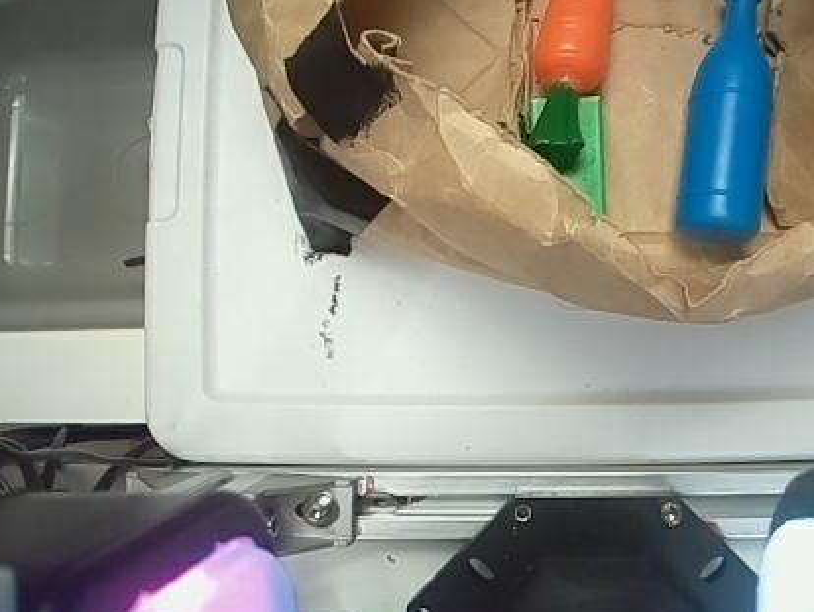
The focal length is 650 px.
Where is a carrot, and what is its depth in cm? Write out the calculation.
Position in the image: (571, 48)
Endpoints: (539, 29), (608, 43)
Apparent size = √((608 - 539)² + (43 - 29)²) = 70 px
Physical size ≈ 2.9 cm
Distance = focal length · physical size / apparent size = 650 · 2.9 / 70 = 26.9 cm
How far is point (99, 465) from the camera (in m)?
0.29
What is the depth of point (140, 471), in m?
0.29
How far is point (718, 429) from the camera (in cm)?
27.1
